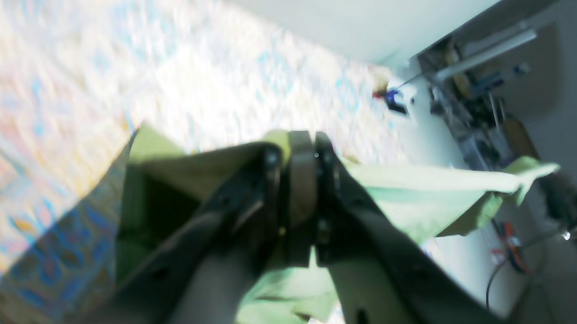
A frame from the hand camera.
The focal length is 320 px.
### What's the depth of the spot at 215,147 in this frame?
444mm

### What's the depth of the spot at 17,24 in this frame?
344mm

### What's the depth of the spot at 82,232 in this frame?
305mm

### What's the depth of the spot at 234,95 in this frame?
504mm

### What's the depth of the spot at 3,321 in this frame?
248mm

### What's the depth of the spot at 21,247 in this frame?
273mm

